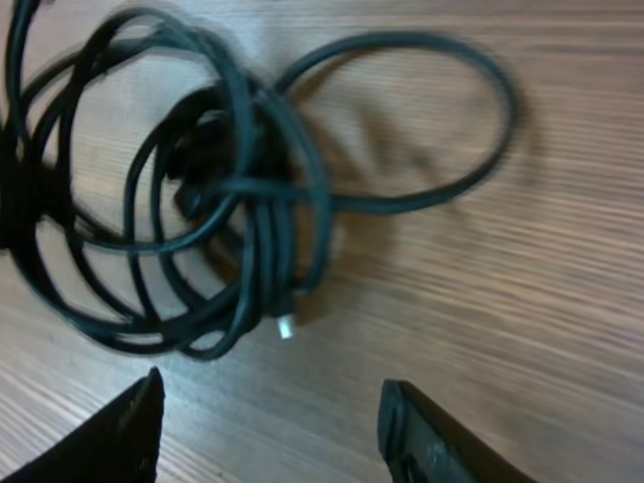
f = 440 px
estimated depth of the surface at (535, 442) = 17.7 cm
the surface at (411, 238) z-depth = 18.6 cm
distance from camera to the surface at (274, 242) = 15.9 cm
